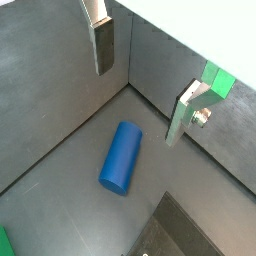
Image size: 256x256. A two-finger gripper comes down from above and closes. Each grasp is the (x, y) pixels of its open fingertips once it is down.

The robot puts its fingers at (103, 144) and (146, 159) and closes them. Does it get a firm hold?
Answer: Yes

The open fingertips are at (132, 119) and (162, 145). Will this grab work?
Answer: No

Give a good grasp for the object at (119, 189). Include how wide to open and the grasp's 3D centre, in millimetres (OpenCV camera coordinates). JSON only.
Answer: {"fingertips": [[105, 151], [140, 167]], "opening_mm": 74, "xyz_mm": [-5, 44, 307]}

